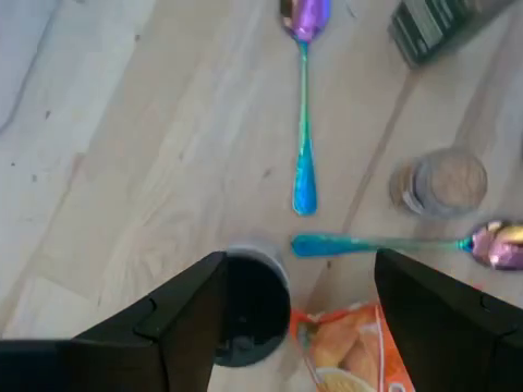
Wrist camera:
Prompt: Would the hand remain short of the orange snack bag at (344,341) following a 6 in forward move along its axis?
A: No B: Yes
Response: A

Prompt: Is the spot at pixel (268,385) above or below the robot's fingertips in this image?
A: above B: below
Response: B

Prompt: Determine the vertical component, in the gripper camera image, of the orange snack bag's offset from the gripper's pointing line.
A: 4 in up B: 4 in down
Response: B

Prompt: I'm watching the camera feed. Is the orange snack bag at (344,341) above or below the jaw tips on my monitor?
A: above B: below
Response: B

